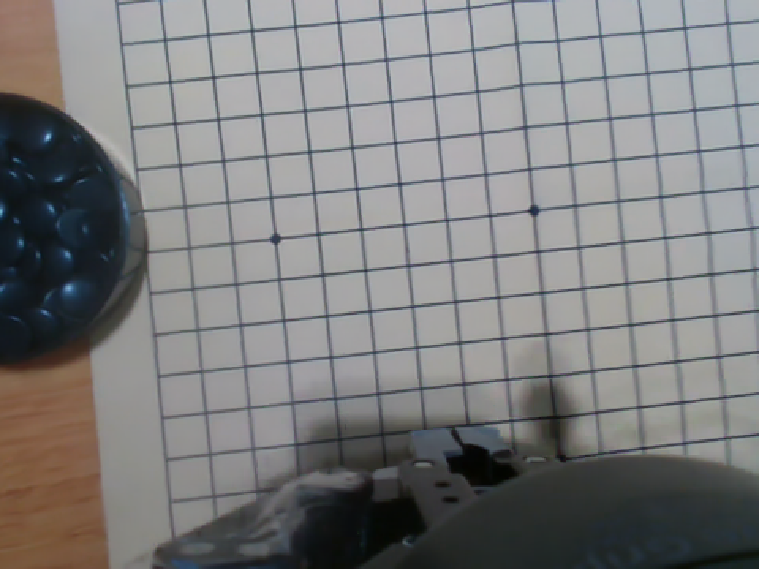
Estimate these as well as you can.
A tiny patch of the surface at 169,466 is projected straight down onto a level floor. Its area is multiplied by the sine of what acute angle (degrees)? 90°
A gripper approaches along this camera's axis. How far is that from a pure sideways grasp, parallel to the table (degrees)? 85°
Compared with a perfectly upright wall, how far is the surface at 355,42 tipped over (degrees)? 90°
